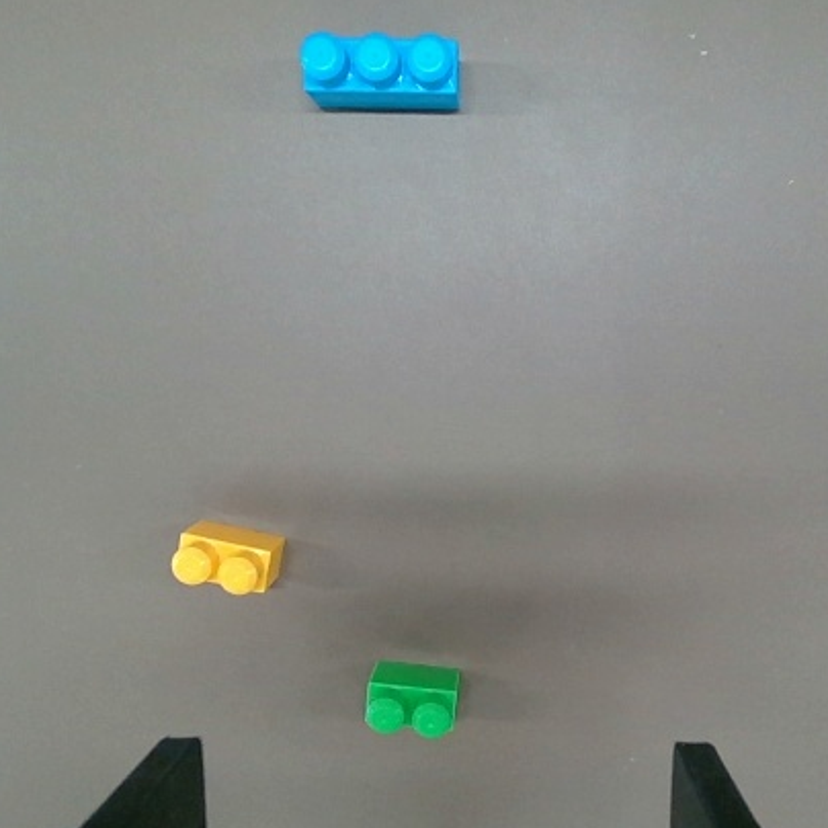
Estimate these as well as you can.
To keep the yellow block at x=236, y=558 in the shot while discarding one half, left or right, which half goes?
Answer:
right
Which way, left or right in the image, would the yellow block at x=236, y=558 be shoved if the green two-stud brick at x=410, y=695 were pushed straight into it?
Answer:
left
